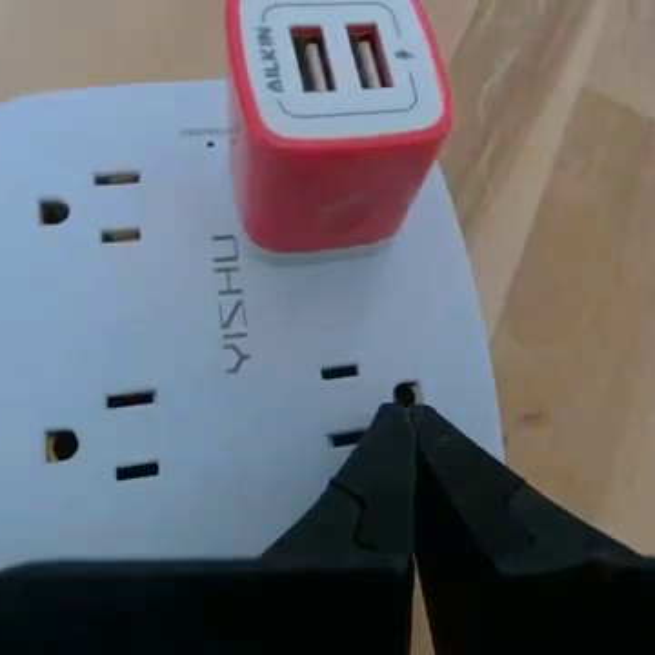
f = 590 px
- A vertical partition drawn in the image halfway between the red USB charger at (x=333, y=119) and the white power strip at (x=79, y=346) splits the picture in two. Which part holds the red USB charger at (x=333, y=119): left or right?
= right
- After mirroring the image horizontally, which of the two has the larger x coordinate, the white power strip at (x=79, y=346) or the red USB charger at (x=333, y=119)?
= the white power strip
